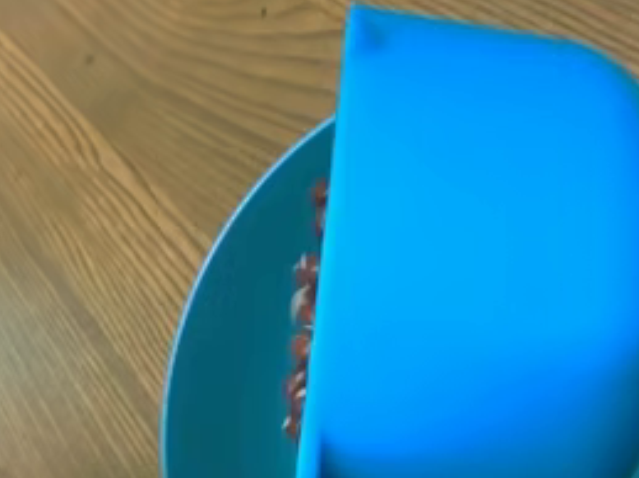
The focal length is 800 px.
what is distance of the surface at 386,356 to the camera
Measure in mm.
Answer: Roughly 91 millimeters
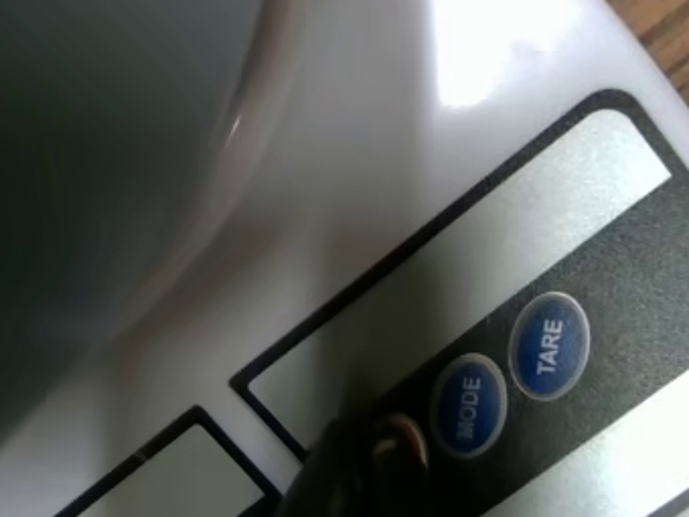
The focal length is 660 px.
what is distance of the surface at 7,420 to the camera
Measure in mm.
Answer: Roughly 102 millimeters
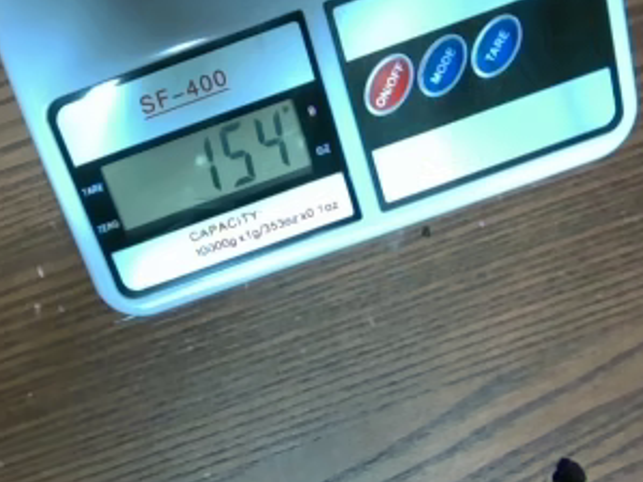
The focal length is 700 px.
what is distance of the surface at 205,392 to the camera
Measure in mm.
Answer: Roughly 207 millimeters
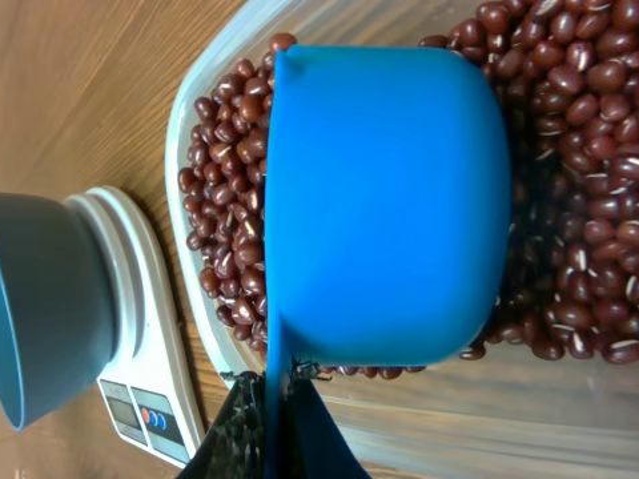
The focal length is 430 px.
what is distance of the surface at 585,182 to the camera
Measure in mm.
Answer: Roughly 106 millimeters
